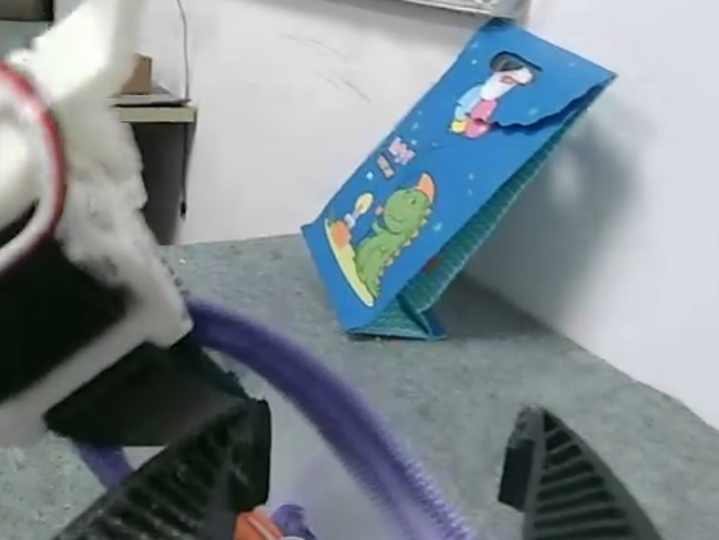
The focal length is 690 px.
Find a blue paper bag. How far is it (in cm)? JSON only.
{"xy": [446, 192], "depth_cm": 55.5}
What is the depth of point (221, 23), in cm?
113.8
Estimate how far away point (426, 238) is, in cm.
54.5
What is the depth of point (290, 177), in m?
0.981
